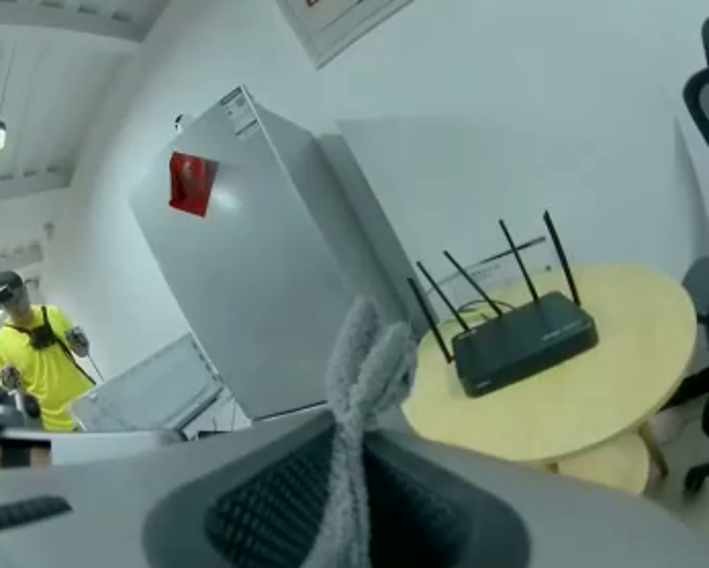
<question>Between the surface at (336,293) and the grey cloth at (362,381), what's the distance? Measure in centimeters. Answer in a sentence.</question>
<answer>The 3D distance between the surface at (336,293) and the grey cloth at (362,381) comes to 65.1 cm.</answer>
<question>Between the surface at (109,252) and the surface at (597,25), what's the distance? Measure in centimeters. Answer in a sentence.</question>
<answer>The 3D distance between the surface at (109,252) and the surface at (597,25) comes to 304.7 cm.</answer>
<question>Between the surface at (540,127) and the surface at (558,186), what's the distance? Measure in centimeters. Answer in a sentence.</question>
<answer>The 3D distance between the surface at (540,127) and the surface at (558,186) comes to 17.5 cm.</answer>
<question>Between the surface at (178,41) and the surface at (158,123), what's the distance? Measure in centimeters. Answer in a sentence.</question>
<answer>The 3D distance between the surface at (178,41) and the surface at (158,123) comes to 47.3 cm.</answer>
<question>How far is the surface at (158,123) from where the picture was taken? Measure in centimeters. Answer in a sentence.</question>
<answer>The camera sees the surface at (158,123) at a depth of 144.0 cm.</answer>
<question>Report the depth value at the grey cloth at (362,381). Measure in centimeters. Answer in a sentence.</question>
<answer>From where the picture was taken, the grey cloth at (362,381) is about 10.8 cm away.</answer>
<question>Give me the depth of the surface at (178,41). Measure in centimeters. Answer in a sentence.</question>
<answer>The surface at (178,41) is at a depth of 122.2 cm.</answer>
